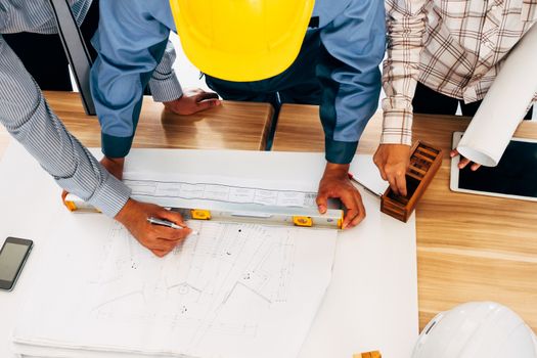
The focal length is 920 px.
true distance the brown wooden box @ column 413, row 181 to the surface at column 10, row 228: 0.9 m
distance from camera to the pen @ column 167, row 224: 2.0 m
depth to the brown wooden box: 2.0 m
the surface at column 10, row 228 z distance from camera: 2.1 m
